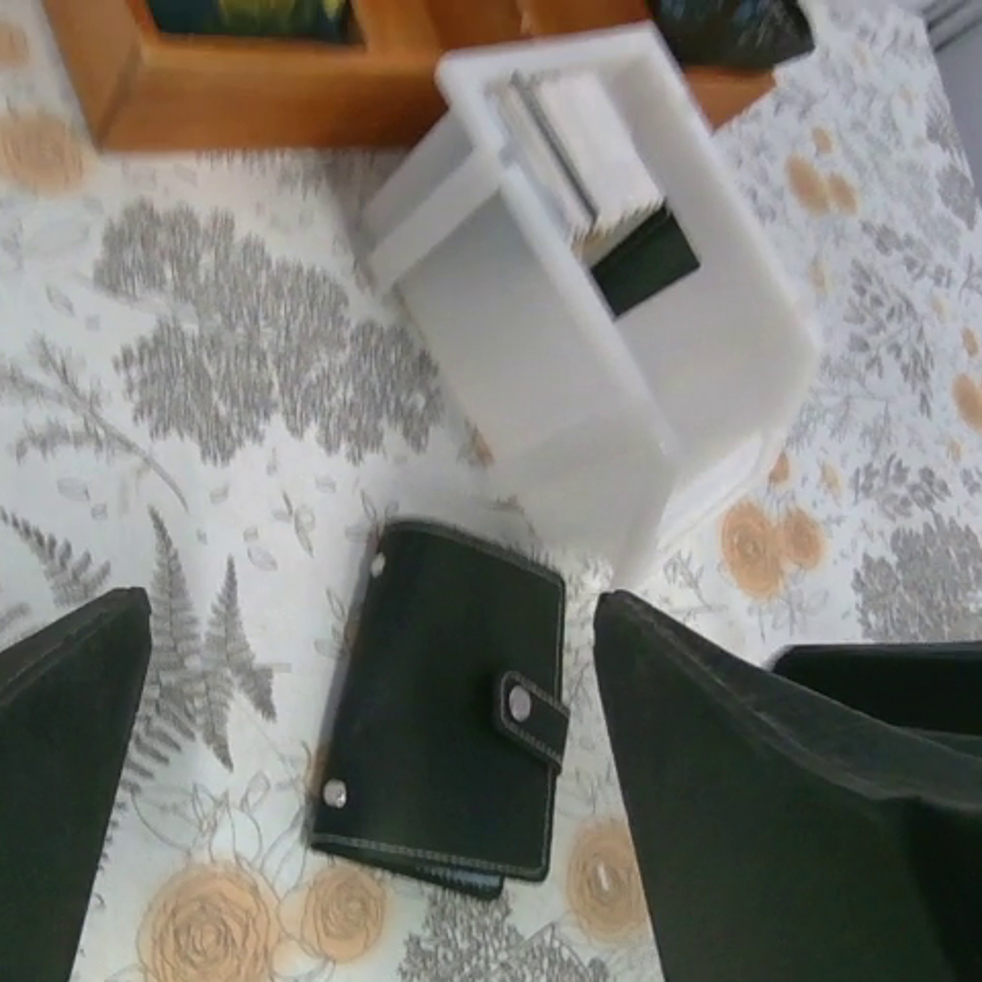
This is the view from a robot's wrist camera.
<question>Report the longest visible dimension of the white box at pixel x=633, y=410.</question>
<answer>0.192 m</answer>
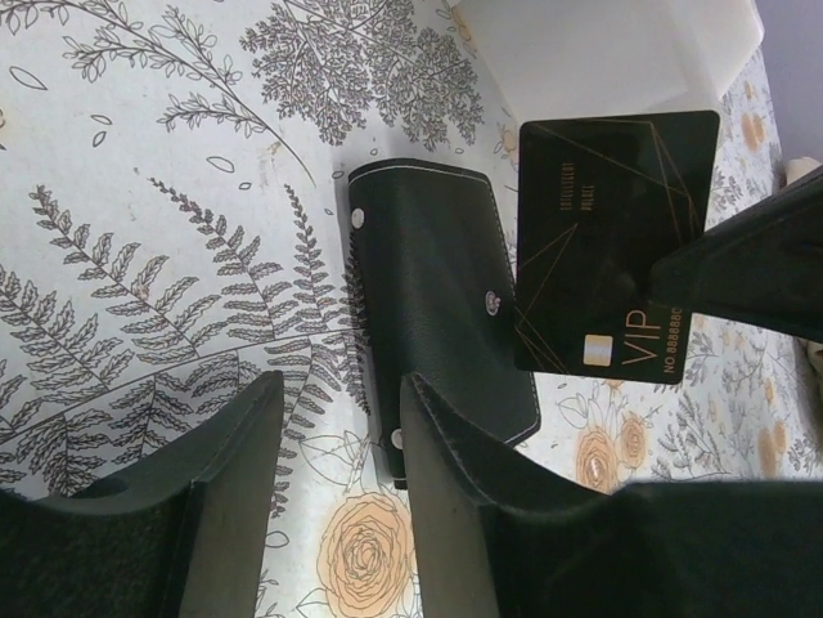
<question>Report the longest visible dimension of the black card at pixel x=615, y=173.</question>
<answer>0.083 m</answer>
